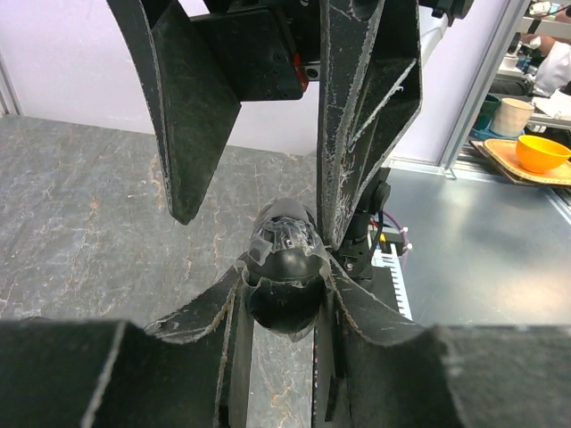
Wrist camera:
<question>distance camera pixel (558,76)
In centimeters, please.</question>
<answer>Somewhere near 118.9 cm.</answer>
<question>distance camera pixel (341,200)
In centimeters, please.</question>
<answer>Somewhere near 12.7 cm.</answer>
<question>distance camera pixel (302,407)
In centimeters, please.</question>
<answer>Somewhere near 6.2 cm.</answer>
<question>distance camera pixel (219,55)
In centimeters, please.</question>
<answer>Somewhere near 16.8 cm.</answer>
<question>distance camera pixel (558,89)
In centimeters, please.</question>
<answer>Somewhere near 115.2 cm.</answer>
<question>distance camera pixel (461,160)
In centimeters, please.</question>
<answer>Somewhere near 85.0 cm.</answer>
